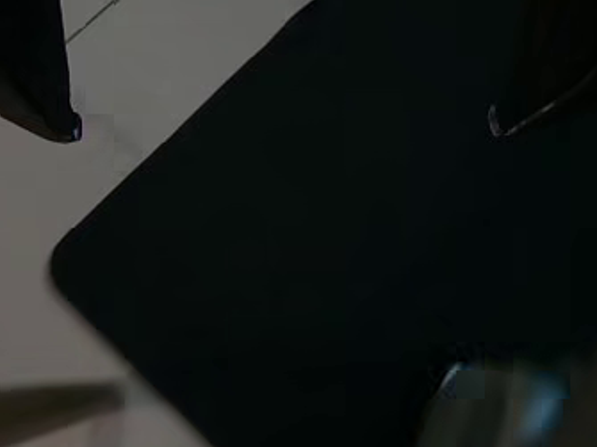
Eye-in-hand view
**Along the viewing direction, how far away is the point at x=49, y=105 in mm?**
Roughly 99 millimetres

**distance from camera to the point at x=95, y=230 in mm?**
Roughly 674 millimetres

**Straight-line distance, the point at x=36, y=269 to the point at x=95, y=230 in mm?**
Roughly 66 millimetres

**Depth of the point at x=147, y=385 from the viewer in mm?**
Roughly 612 millimetres

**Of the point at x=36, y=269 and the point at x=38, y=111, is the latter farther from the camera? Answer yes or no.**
No

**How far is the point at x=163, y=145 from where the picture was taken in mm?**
Roughly 706 millimetres

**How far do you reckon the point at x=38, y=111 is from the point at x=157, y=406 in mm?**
Roughly 543 millimetres

